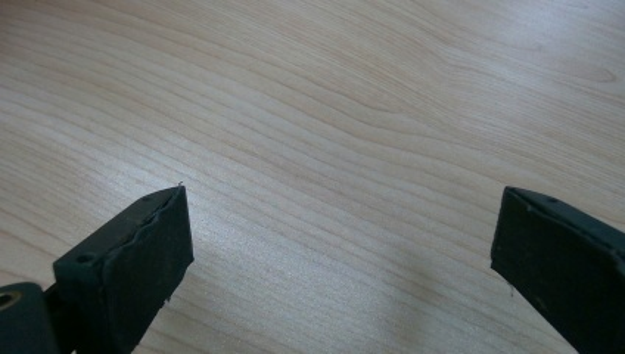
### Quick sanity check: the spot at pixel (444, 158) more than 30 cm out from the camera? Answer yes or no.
no

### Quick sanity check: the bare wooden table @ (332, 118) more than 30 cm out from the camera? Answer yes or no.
no

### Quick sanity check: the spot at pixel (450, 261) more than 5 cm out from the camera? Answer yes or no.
yes

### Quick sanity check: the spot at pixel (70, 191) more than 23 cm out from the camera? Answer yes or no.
no

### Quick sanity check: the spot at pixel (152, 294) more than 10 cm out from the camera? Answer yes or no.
no

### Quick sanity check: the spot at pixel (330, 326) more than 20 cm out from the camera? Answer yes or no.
no

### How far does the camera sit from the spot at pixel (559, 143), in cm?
16.4 cm

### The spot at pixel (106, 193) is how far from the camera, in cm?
12.3 cm

